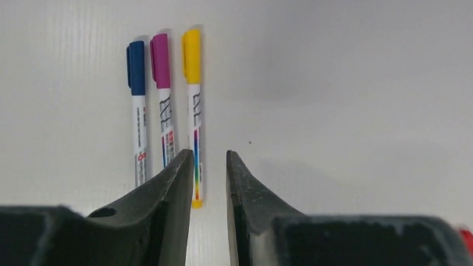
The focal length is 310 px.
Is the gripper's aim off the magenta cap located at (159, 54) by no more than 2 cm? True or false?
false
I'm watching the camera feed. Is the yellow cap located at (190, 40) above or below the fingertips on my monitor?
above
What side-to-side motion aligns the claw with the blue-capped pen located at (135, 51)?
left: 7 cm
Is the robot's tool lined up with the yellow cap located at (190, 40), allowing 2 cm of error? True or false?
false
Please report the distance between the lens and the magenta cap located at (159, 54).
24 cm
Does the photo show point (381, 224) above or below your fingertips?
below
